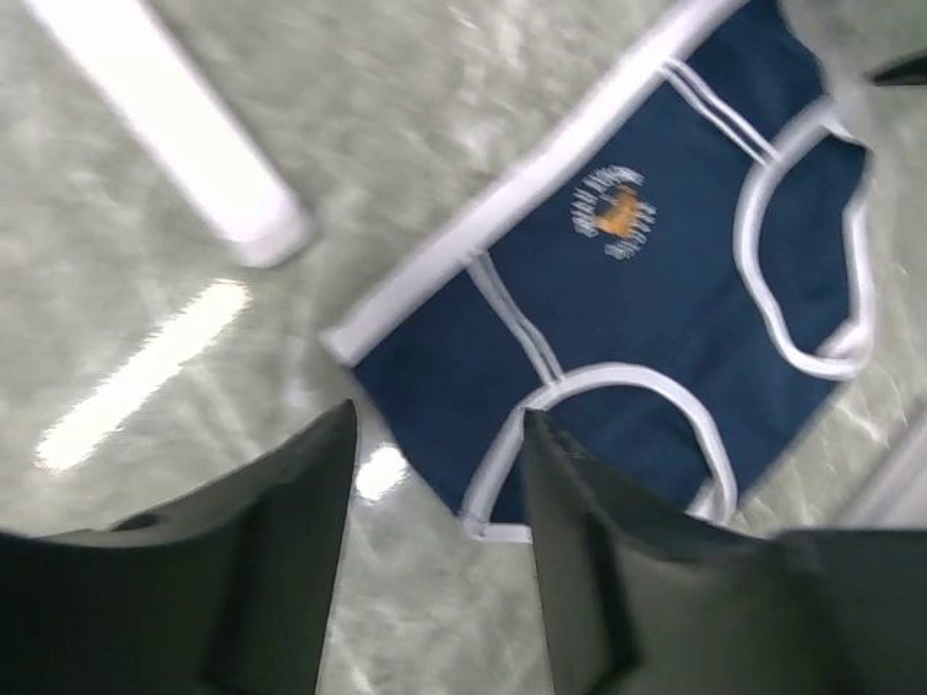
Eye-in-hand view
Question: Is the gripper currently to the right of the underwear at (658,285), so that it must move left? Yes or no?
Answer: no

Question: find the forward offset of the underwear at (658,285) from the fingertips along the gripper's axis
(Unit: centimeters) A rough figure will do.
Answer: 12cm

